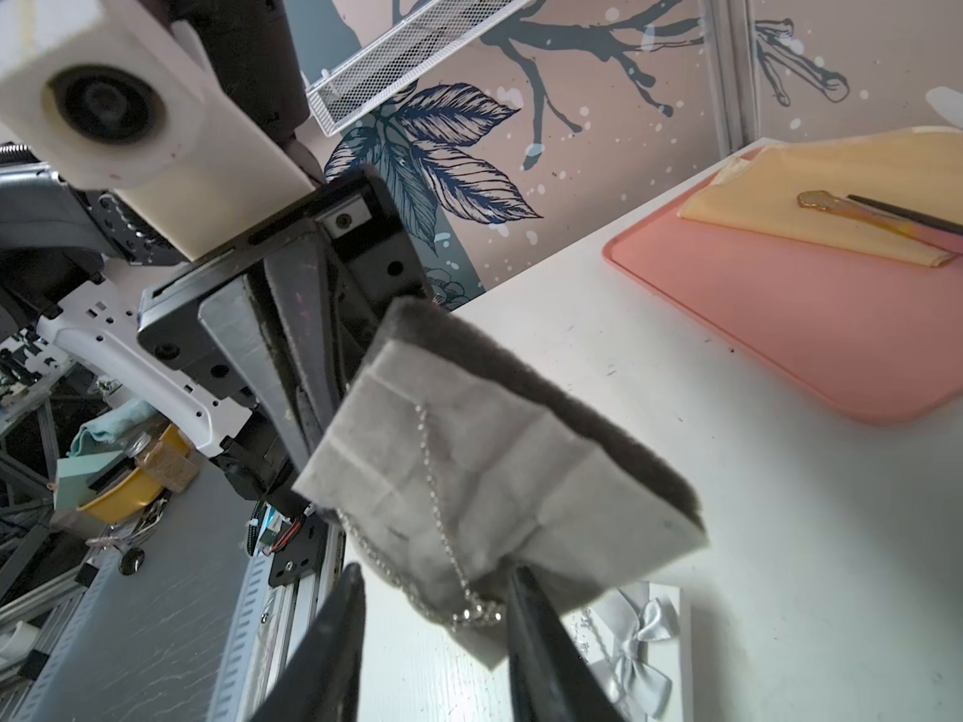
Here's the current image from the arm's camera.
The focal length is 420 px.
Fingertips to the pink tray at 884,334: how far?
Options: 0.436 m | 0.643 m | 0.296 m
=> 0.436 m
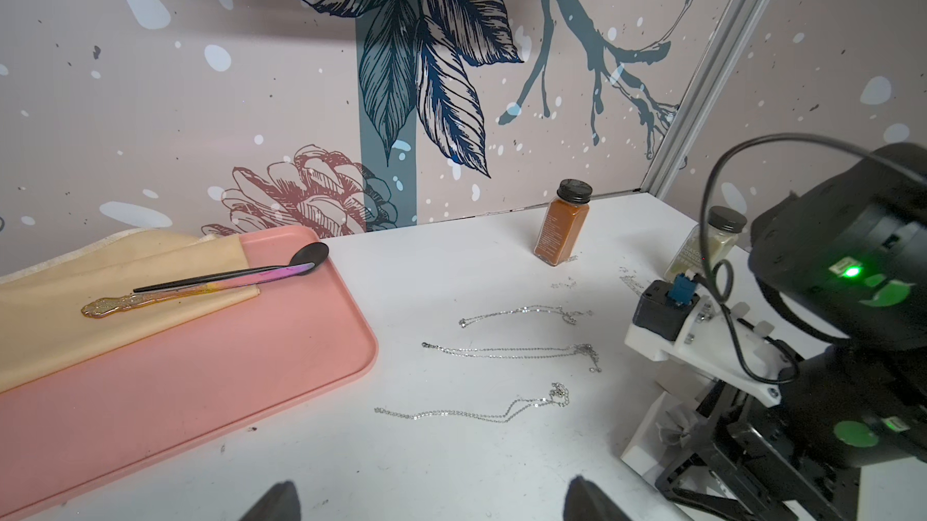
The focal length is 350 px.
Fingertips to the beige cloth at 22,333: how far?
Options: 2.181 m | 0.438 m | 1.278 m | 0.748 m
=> 0.438 m
